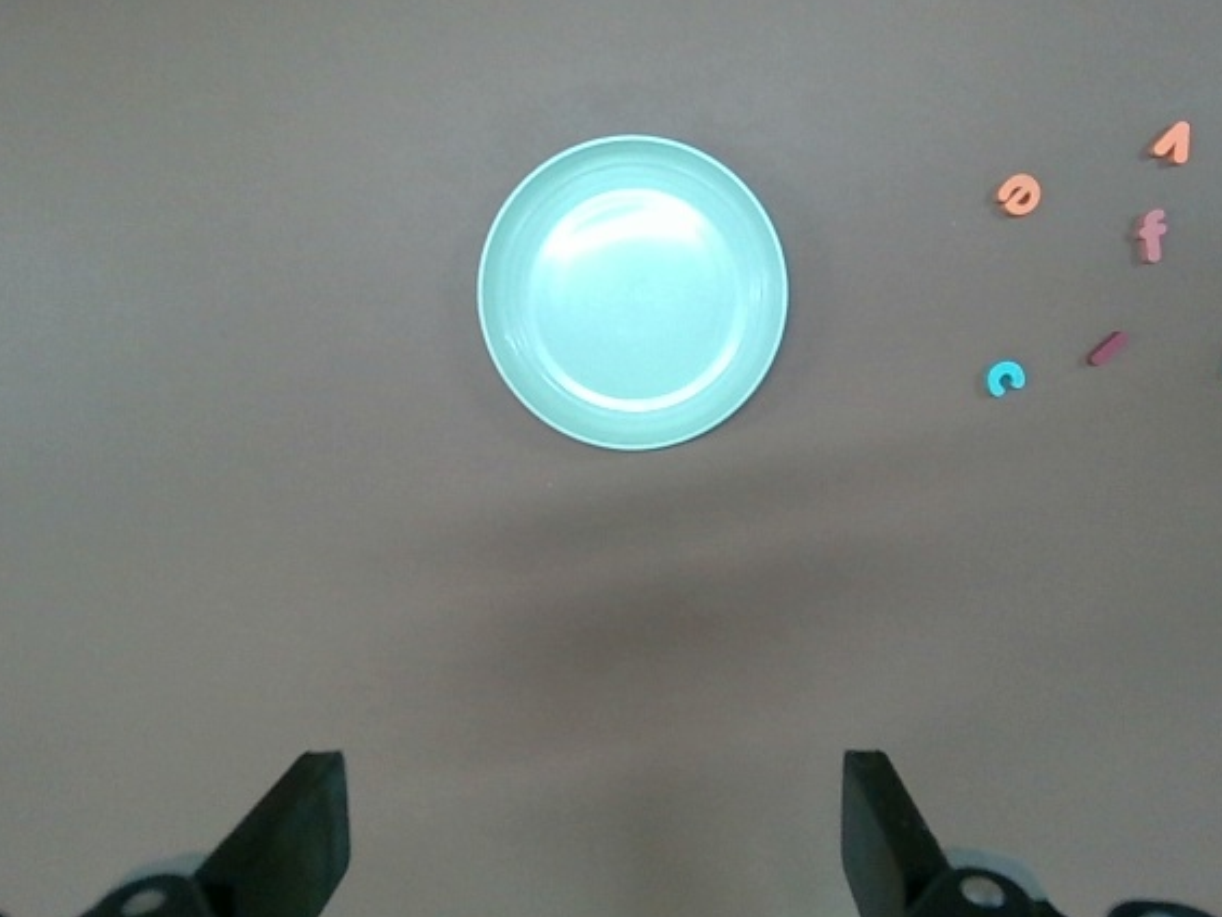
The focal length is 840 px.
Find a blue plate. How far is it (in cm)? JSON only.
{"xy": [631, 263], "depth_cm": 55.2}
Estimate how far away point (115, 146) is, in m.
0.543
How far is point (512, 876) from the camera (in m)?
0.636
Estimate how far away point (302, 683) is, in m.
0.609
